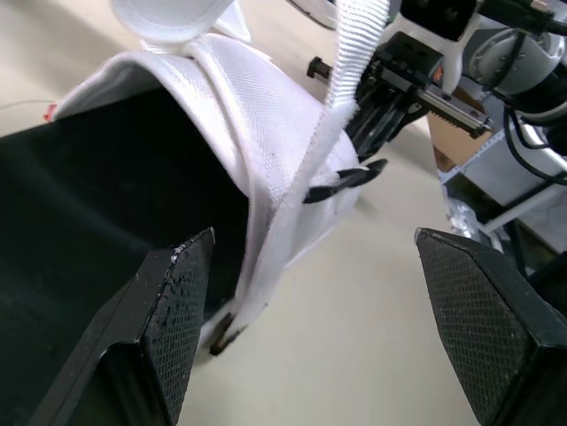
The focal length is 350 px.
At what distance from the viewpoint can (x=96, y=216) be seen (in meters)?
0.12

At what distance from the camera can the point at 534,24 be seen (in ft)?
0.58

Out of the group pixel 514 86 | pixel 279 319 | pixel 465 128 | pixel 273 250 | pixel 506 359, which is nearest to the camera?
pixel 506 359

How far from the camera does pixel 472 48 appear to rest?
26.9 centimetres

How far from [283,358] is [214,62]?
11.2cm

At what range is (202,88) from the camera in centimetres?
11.0

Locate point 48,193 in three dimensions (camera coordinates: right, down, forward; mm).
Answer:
(-83, -7, 121)

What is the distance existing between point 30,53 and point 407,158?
277 mm

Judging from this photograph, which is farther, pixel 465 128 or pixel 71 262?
pixel 465 128

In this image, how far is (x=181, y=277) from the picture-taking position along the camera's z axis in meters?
0.08

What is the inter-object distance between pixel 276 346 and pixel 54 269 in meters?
0.08

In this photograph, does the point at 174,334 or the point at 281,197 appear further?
the point at 281,197

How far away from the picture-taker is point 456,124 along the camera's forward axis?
0.22 meters

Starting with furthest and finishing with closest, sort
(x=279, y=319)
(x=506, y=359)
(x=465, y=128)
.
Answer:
(x=465, y=128)
(x=279, y=319)
(x=506, y=359)

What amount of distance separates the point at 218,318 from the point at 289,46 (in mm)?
271

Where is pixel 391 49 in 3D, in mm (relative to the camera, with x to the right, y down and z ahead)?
(67, -103, 216)

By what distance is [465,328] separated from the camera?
0.08m

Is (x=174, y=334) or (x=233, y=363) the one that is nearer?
(x=174, y=334)

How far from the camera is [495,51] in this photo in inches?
10.46

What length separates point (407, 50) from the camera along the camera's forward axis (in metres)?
0.21

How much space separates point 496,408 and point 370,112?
181 millimetres

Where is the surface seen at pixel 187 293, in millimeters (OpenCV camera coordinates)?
(-22, 18, 80)

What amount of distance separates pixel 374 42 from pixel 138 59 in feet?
0.24
